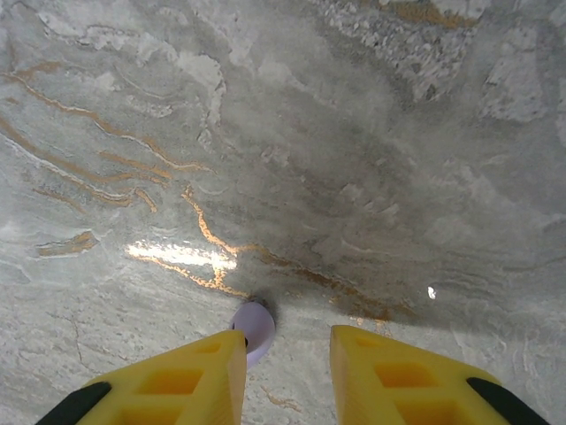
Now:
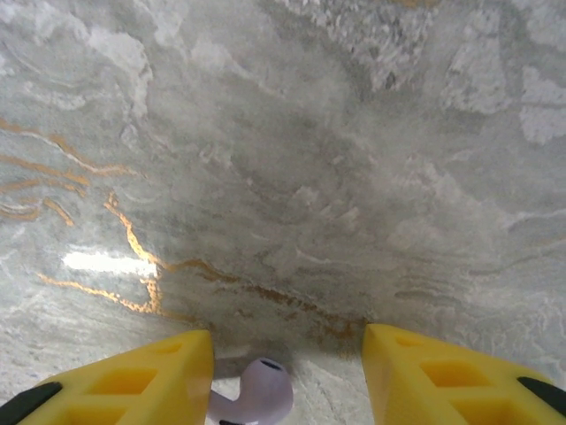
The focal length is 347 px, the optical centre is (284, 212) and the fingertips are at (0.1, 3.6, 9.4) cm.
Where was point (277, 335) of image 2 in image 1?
[321, 314]
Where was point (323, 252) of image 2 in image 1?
[365, 243]
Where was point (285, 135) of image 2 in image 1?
[334, 139]
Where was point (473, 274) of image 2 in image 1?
[507, 270]
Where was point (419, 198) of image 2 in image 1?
[455, 198]
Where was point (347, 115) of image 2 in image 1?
[390, 122]
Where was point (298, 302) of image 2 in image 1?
[341, 286]
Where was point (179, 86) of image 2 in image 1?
[247, 97]
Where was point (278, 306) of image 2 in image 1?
[323, 289]
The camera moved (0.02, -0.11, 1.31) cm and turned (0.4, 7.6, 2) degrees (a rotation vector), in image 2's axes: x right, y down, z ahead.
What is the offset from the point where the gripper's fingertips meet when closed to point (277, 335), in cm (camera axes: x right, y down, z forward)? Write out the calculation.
Same point in image 1: (321, 314)
Lens distortion: small
Corrected for the turn = (321, 314) rotated by (-0.4, -7.6, -2) degrees = (278, 315)
Disparity in y = 315 - 335 = -20 px
Pixels from centre = 315 - 212 = 103 px
Depth = (focal length * move down - pixels from centre * move ahead) / disparity = (347 * (-0.11) - 103 * 1.31) / (-20) = (-38.17 - 134.93) / (-20) = -173.1 / (-20) = 8.7 cm
Right of the camera = (x - centre x) * depth / focal length = (277 - 284) * 8.7 / 347 = -0.2 cm
Down from the camera = (y - centre y) * depth / focal length = (335 - 212) * 8.7 / 347 = 3.1 cm
Offset = (right, down, depth) - fingertips = (-0.2, 3.1, 8.7) - (0.1, 3.6, 9.4) = (-0.3, -0.5, -0.7) cm
Between the fingers? yes
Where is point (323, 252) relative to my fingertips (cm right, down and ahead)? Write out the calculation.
Same point in image 1: (365, 243)
Lens distortion: small
Corrected for the turn = (365, 243) rotated by (-0.4, -7.6, -2) degrees = (319, 243)
Disparity in y = 243 - 252 = -9 px, too small to triangulate
Depth by eye ~ 8.5 cm
Right of the camera = (x - centre x) * depth / focal length = (323 - 284) * 8.5 / 347 = 1.0 cm
Down from the camera = (y - centre y) * depth / focal length = (252 - 212) * 8.5 / 347 = 1.0 cm
Offset = (right, down, depth) - fingertips = (1.0, 1.0, 8.5) - (0.1, 3.6, 9.4) = (0.9, -2.6, -0.9) cm
Between the fingers? no
